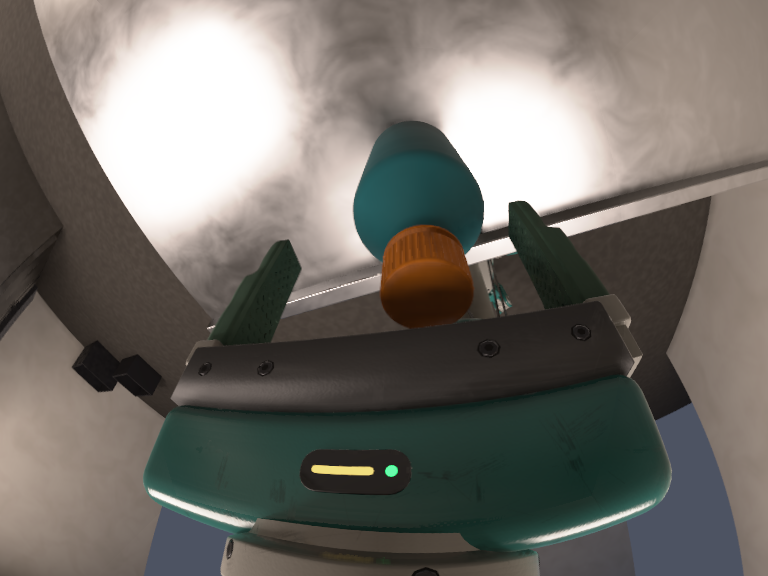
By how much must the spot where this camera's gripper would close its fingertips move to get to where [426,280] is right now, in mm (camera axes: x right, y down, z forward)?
(7, 24, -54)

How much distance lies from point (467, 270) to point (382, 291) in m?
0.03

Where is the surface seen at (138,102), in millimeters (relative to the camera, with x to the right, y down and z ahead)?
(-238, -180, 191)

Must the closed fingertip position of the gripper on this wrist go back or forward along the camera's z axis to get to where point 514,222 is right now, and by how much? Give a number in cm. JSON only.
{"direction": "back", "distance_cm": 2.3}

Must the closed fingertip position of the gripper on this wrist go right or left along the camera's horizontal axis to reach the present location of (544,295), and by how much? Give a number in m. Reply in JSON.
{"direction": "right", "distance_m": 0.052}

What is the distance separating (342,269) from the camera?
12.13 inches

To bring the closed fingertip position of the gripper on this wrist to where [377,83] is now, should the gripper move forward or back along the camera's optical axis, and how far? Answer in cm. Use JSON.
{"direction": "forward", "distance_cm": 4.6}

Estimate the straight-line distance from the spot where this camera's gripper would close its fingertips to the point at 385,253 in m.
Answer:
0.04

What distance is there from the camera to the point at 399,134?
169mm

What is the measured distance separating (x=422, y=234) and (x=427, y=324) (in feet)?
0.10

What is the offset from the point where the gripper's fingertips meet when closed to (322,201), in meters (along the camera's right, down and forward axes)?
(-0.061, -0.051, 0.111)

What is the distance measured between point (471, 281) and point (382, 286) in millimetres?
29

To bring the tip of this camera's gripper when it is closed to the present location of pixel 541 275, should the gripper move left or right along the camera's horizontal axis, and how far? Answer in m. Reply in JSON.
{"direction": "right", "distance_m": 0.051}

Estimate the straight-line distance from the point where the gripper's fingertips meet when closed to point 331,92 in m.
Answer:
0.14

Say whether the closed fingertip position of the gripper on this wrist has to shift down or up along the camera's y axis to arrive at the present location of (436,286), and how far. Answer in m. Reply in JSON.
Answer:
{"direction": "down", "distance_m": 0.026}

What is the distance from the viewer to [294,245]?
0.959 ft

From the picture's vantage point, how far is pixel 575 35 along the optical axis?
14.9 cm

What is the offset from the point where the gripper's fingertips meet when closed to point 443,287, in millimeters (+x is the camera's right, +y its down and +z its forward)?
(12, 26, -52)

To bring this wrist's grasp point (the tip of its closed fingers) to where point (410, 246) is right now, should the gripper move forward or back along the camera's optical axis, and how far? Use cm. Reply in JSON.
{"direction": "back", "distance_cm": 5.1}

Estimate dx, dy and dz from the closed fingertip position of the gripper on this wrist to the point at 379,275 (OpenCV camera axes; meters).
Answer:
(-0.011, 0.014, 0.138)
